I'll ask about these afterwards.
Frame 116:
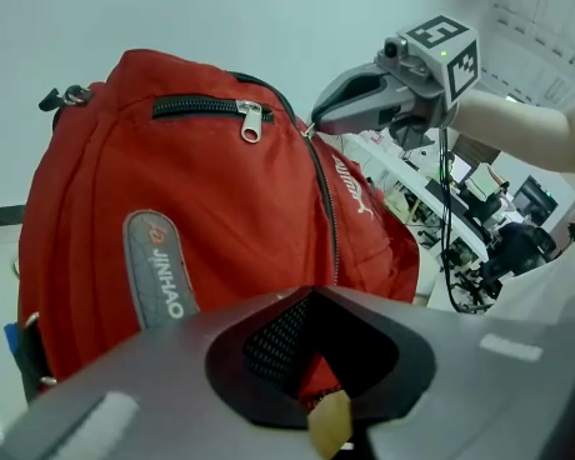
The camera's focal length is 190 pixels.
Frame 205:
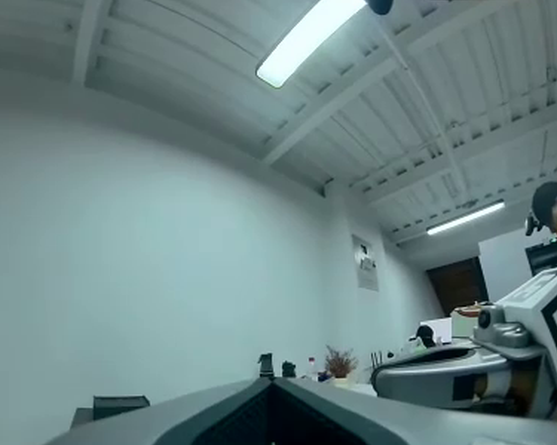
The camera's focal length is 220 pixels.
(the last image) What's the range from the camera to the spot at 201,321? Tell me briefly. 1105 mm or so.
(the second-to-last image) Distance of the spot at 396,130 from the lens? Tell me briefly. The camera is 184 mm from the spot at 396,130.
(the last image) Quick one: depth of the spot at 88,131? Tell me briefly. The depth is 1089 mm.
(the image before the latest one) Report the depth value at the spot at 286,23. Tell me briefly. 494 mm from the camera.
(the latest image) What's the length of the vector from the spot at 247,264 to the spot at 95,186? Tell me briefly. They're about 1031 mm apart.
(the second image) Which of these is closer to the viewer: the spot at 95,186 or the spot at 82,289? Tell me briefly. The closer one is the spot at 82,289.
